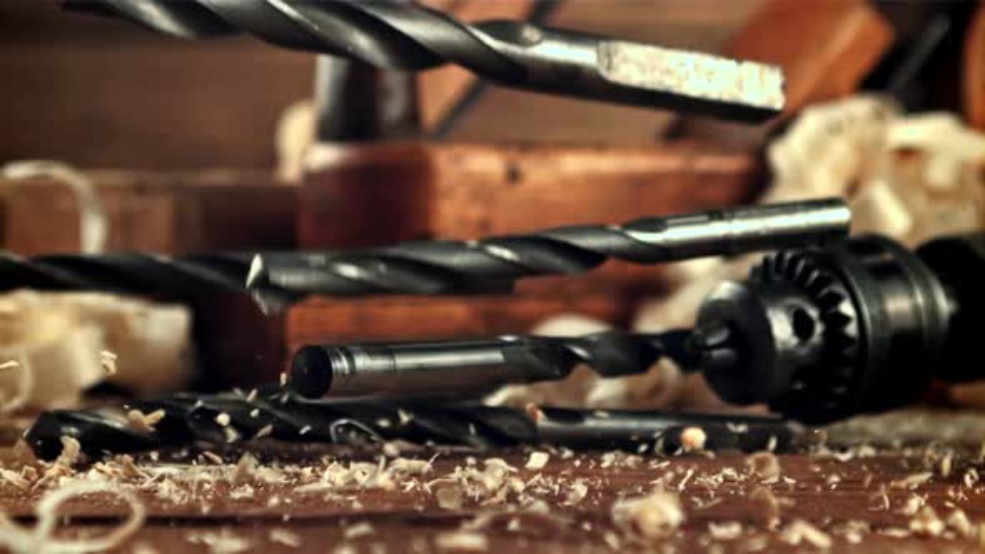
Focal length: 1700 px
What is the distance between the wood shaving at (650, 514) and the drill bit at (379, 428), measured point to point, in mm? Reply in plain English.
A string stretched from the wood shaving at (650, 514) to the drill bit at (379, 428) would measure 76 millimetres.

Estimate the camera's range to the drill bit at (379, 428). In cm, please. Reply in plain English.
From where the picture was taken, the drill bit at (379, 428) is about 32.6 centimetres away.

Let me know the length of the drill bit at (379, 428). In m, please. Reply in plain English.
The real-world length of the drill bit at (379, 428) comes to approximately 0.146 metres.

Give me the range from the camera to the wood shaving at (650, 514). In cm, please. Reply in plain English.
The camera sees the wood shaving at (650, 514) at a depth of 26.6 centimetres.

